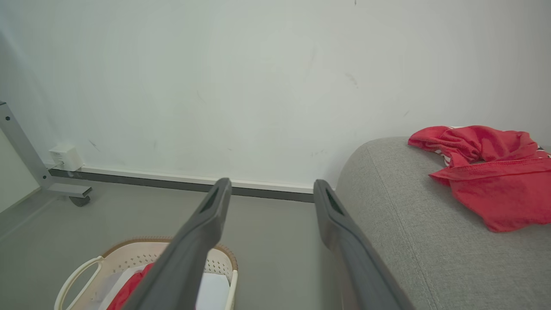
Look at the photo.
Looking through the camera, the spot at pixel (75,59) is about 598 mm away.
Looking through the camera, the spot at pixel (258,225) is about 686 mm away.
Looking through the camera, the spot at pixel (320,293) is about 507 mm away.
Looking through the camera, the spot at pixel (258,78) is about 560 mm away.
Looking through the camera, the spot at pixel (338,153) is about 651 mm away.
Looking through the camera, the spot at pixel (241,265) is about 566 mm away.
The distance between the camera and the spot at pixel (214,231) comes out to 86 mm.
